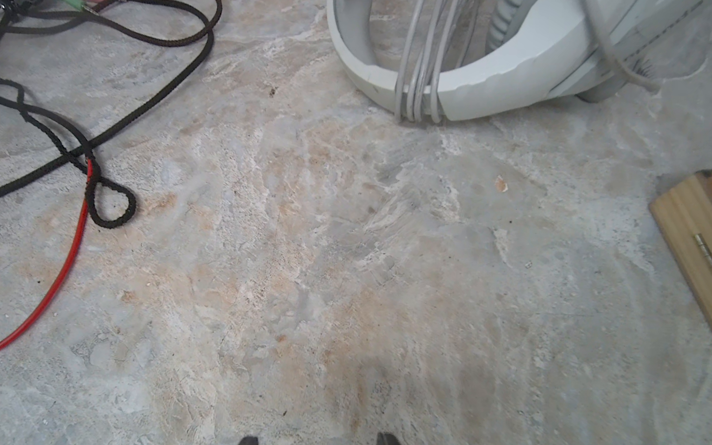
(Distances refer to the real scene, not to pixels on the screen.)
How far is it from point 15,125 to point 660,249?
1.461 feet

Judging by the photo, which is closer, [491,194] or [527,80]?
[527,80]

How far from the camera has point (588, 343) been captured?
0.182 m

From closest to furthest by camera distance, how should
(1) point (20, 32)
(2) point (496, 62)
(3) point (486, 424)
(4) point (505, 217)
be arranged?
(3) point (486, 424), (2) point (496, 62), (4) point (505, 217), (1) point (20, 32)

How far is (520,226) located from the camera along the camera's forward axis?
216 mm

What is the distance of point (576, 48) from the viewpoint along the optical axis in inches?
6.88

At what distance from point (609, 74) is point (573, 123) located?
0.230 ft

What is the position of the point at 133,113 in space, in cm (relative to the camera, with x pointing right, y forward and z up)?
(-16.8, 23.6, 7.6)

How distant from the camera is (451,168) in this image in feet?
0.774

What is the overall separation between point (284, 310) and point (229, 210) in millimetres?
74

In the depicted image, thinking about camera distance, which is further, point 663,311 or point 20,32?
point 20,32

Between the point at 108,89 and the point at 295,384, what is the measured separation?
26.2cm

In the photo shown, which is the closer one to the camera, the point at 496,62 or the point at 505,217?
the point at 496,62

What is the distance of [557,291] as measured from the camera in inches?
7.72

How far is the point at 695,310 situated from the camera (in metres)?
0.198

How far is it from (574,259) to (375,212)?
119mm

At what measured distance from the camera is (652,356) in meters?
0.182

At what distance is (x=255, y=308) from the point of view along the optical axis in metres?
0.174

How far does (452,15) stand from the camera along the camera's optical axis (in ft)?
0.669

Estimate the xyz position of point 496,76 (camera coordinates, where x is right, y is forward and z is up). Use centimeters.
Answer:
(6.9, 18.7, 6.8)

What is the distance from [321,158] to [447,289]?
117 millimetres

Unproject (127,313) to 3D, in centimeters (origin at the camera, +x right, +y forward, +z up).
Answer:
(-13.1, 16.6, -4.8)

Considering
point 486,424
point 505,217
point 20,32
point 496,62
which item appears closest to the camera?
point 486,424
